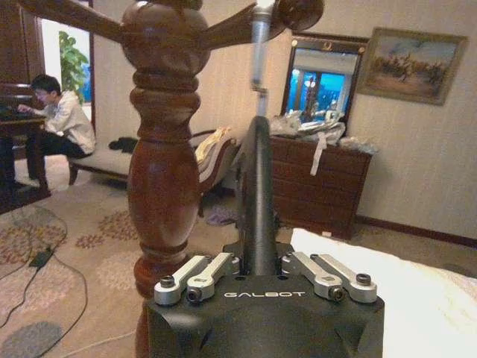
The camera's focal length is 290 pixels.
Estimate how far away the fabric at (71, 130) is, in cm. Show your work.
Actual size ≈ 55.1 cm
Edge pixels: (56, 105), (86, 154)
Size in the image = √((86 - 56)² + (154 - 105)²) = 57 px
Distance from the camera = focal length · actual size / size in the image = 290 · 55.1 / 57 = 280.3 cm
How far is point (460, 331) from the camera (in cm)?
101.4
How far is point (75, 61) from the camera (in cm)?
469.7
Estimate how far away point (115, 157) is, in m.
3.19
